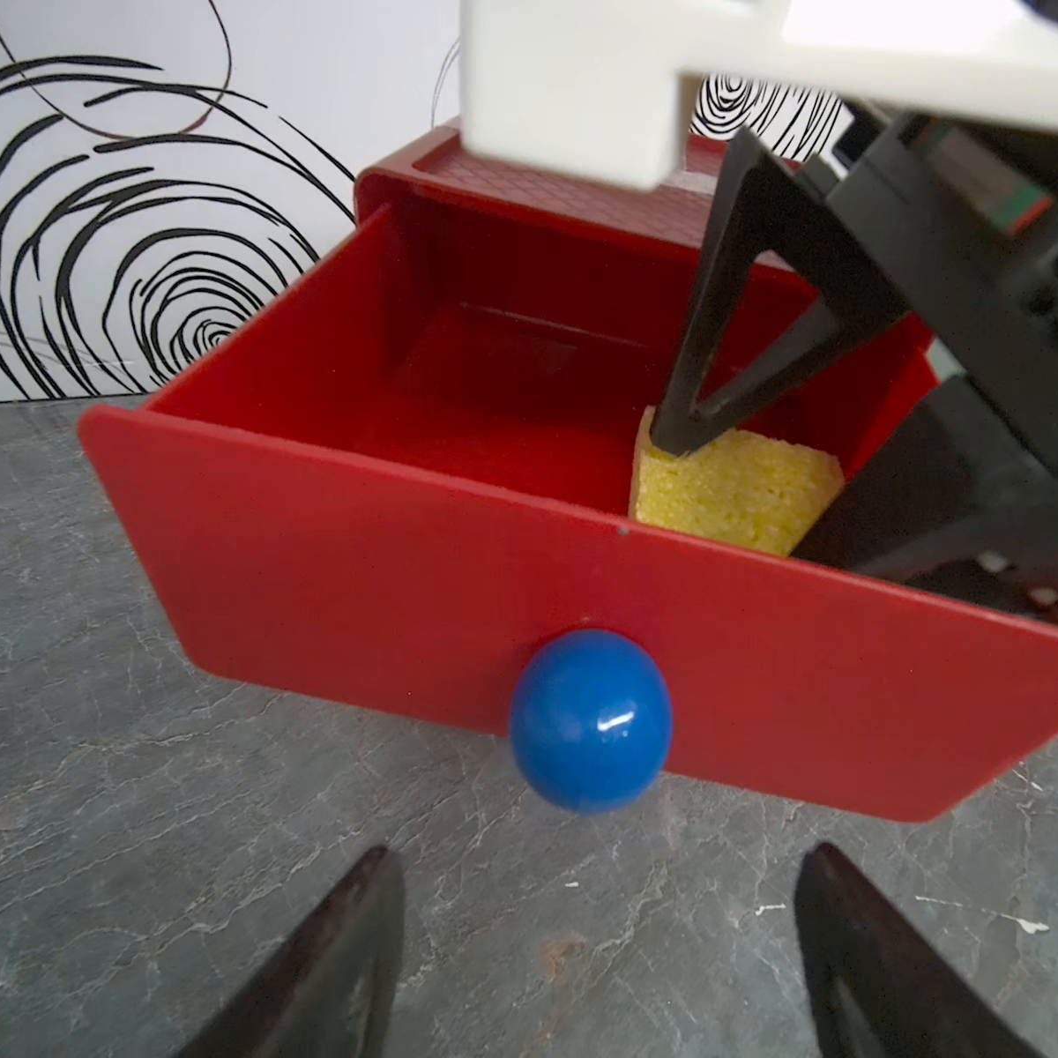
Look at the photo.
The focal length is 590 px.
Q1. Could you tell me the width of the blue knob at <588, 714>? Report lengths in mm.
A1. 29 millimeters or so.

